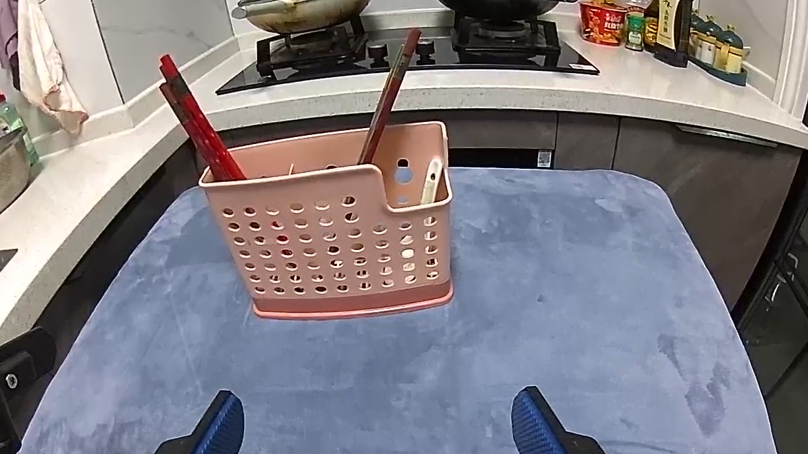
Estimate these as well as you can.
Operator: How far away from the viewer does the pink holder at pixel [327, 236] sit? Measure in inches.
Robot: 13 inches.
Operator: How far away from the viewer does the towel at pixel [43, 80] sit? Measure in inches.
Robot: 22 inches.
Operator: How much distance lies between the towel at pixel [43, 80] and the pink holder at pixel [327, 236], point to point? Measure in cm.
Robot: Just about 76 centimeters.
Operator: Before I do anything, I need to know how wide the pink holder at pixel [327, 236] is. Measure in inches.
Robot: 7 inches, roughly.
